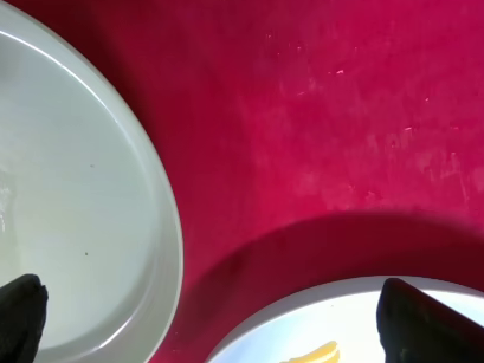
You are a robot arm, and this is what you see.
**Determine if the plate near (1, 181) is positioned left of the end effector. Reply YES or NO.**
YES

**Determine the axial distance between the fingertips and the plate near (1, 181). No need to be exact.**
7 cm

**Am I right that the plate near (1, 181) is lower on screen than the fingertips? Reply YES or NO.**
NO

